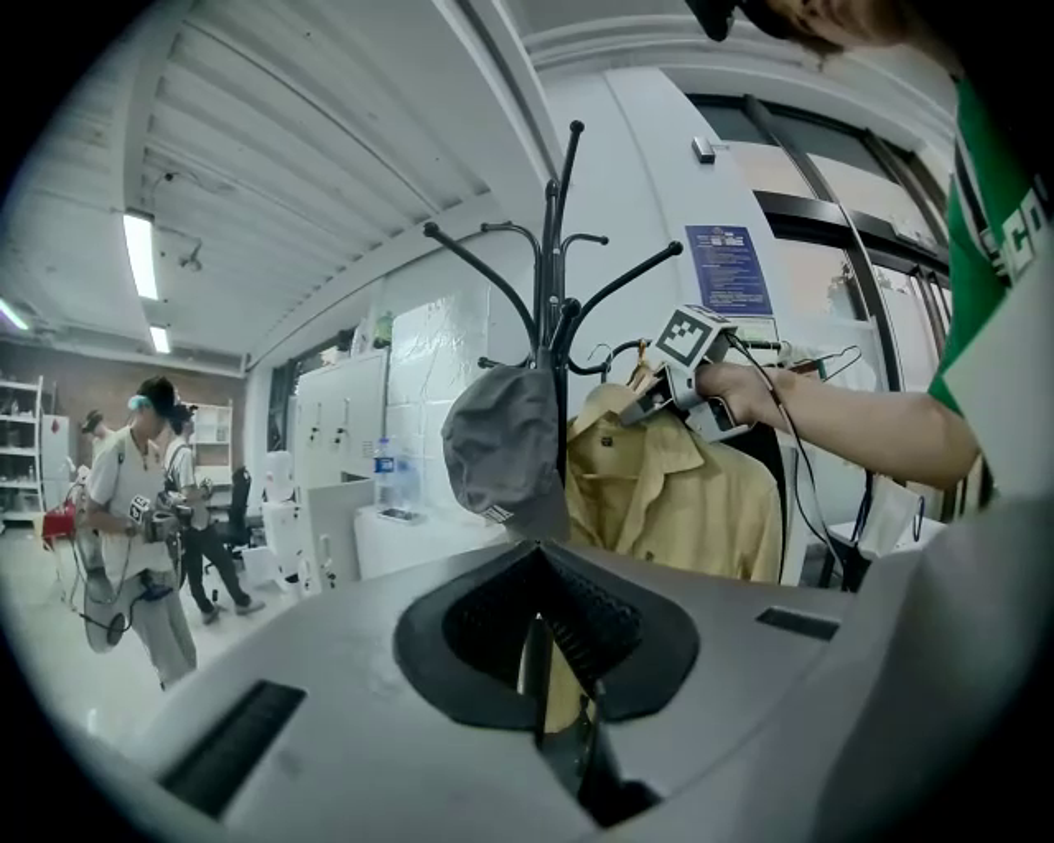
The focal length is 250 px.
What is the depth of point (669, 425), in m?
0.32
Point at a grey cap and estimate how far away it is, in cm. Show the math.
Location: (503, 445)
Edge pixels: (495, 366), (506, 522)
Size in pixels = √((506 − 495)² + (522 − 366)²) = 156 px
Physical size ≈ 19.8 cm
Depth = focal length × physical size / size in pixels = 250 × 19.8 / 156 = 31.7 cm
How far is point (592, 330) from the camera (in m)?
0.98
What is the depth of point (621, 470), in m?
0.38
